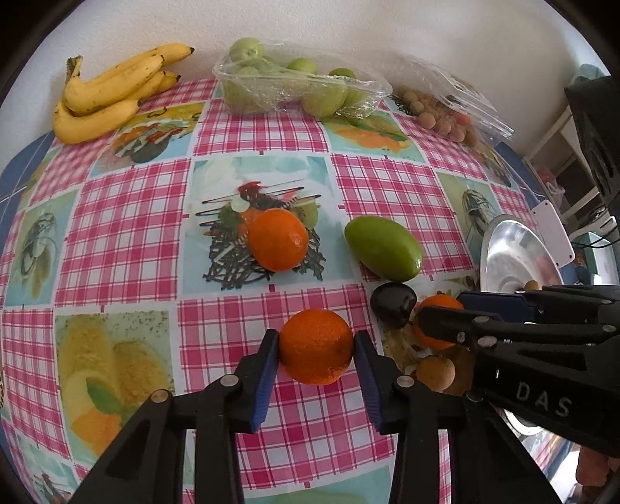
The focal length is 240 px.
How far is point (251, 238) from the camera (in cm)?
13.0
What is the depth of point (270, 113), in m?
0.207
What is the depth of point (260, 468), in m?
0.104
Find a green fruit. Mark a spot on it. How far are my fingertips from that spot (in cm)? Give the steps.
Where the fingertips would meet: pixel (313, 335), depth ≈ 13.1 cm
Green fruit: pixel (379, 242), depth ≈ 14.4 cm
Ahead = object depth − fingertip depth = 14.4 − 13.1 = 1.3 cm
Right of the fingertips ≈ 4.1 cm
Down from the fingertips ≈ -5.4 cm
Straight-line distance = √(ahead² + right² + down²) = √(1.3² + 4.1² + (-5.4)²) = 6.9 cm
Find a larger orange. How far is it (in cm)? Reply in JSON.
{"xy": [315, 338], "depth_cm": 10.8}
